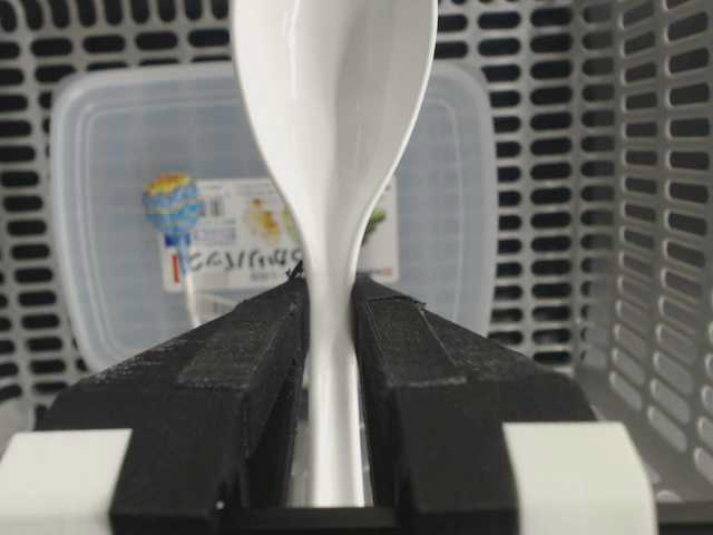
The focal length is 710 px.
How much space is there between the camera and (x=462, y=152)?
340 millimetres

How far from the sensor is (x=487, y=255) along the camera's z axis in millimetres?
349

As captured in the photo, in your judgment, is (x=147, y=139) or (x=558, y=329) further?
(x=558, y=329)

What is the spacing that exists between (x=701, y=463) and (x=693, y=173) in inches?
5.62

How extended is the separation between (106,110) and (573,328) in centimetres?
29.5

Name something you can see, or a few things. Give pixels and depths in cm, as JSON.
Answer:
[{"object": "lidded food box", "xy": [100, 201], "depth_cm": 34.1}, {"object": "chinese spoon", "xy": [335, 122], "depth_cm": 17.1}]

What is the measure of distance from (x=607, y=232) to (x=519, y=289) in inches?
2.43

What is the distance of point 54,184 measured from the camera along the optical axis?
1.102 feet

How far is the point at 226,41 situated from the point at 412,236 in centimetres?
14.9

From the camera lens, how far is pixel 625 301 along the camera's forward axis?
16.02 inches

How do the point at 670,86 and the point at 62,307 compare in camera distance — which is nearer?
the point at 670,86

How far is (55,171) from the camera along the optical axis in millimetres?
336

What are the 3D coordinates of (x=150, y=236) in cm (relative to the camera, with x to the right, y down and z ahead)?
(-9.4, -1.3, 34.5)

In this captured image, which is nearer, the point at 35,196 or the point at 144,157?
the point at 144,157

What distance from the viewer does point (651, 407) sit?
1.264 ft

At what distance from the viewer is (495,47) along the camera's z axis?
1.343 feet

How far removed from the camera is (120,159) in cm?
33.8

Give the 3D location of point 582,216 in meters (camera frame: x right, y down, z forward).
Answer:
(0.145, -0.028, 0.430)
